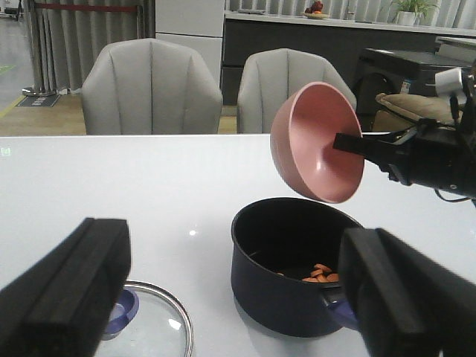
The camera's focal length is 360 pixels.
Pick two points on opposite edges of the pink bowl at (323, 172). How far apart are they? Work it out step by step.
True size ≈ 13.0 cm
Opposite edges: (317, 82), (317, 199)
Size in the image = 199 - 82 = 117 px
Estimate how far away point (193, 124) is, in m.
1.346
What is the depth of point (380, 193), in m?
0.746
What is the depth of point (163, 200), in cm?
65.1
